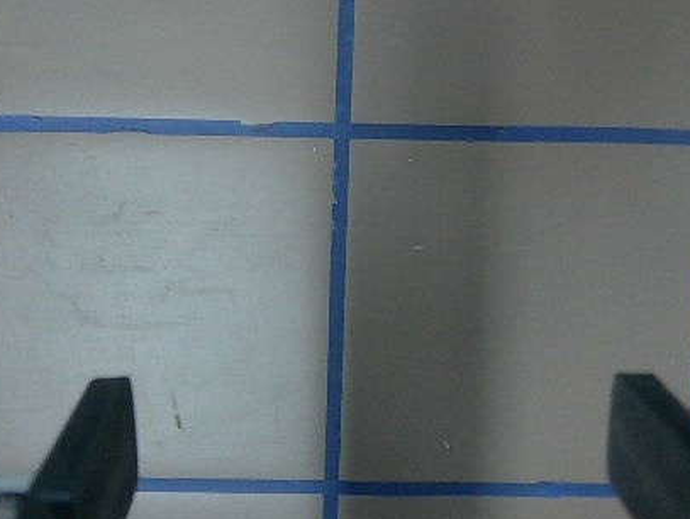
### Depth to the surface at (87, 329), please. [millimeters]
515mm

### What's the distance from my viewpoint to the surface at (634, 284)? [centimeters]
52.5cm

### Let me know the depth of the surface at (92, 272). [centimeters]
50.7cm

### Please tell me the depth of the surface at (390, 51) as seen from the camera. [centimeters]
48.6cm

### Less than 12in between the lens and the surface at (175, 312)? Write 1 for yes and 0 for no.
0

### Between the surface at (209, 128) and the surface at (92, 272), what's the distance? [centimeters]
12.1cm

